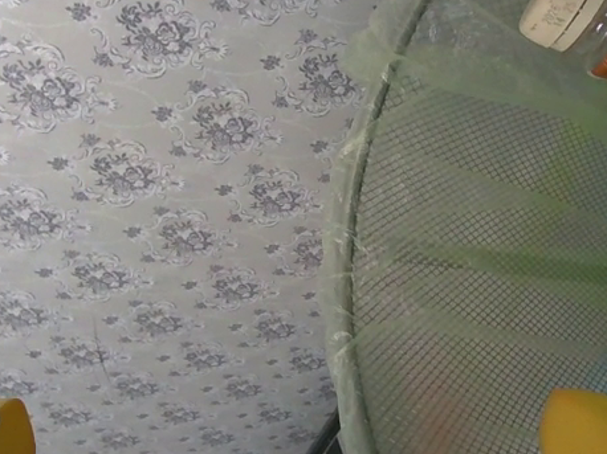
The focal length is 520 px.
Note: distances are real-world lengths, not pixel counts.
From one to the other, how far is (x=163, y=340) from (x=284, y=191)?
22.0cm

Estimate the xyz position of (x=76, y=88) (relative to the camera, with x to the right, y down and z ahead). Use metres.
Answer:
(-0.155, -0.095, 0.345)

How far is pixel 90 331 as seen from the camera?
0.504m

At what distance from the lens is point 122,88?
1.161 feet

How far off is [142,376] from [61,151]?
300mm

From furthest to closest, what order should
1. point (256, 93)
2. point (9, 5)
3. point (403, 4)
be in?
point (256, 93), point (9, 5), point (403, 4)

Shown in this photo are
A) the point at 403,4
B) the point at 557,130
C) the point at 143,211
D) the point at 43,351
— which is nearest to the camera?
the point at 403,4

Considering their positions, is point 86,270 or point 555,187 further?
point 86,270

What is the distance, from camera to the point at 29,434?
0.093 m

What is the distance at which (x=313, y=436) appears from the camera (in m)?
0.766

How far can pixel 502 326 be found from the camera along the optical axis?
247 millimetres

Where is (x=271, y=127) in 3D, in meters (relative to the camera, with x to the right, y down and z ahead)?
(-0.026, -0.078, 0.407)

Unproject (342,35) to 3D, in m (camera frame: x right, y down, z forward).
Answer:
(0.028, -0.138, 0.372)

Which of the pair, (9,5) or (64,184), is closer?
(9,5)

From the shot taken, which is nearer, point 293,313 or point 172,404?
point 293,313

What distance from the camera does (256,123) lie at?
40.1 centimetres

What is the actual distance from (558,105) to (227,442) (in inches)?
25.48

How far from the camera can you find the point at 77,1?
12.24 inches

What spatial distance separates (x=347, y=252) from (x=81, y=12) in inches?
9.13

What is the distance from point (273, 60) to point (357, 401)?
0.833 feet

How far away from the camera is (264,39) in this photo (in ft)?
1.175

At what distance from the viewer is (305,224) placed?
19.07 inches
